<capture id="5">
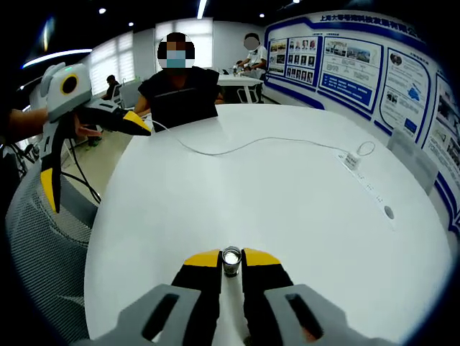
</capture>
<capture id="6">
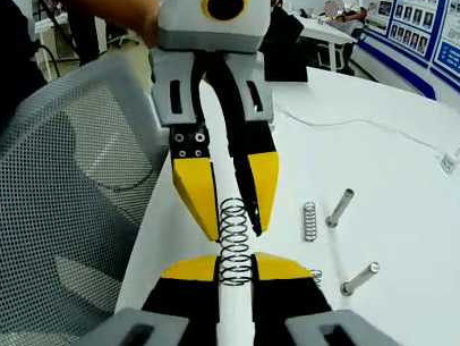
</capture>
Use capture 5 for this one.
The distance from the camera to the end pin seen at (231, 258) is 4.5 inches.
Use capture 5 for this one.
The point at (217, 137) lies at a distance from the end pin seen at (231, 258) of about 12.8 inches.
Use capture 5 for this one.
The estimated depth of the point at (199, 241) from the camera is 7.1 inches.
